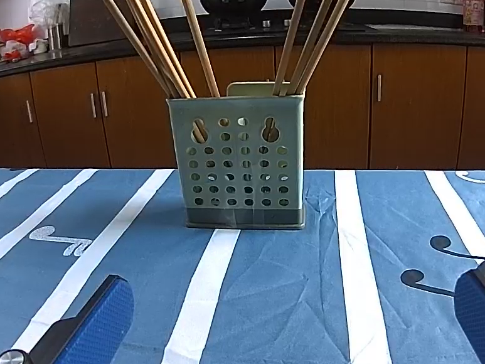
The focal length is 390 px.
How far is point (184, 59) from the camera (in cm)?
145.5
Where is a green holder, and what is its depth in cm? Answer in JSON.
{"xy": [241, 177], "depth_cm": 38.8}
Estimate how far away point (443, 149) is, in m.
1.615
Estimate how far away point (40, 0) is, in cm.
180.5
